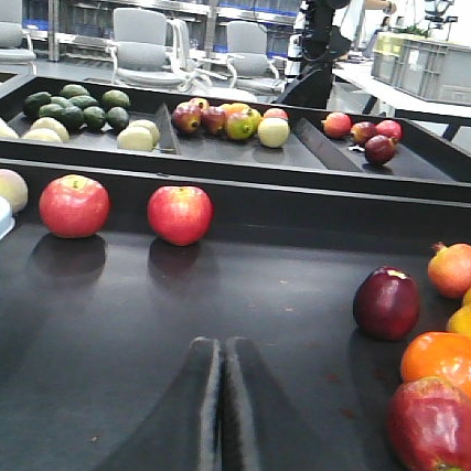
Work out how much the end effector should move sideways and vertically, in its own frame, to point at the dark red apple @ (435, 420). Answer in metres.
right 0.174 metres, down 0.223 metres
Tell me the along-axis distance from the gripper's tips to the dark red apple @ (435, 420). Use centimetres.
26.0 centimetres
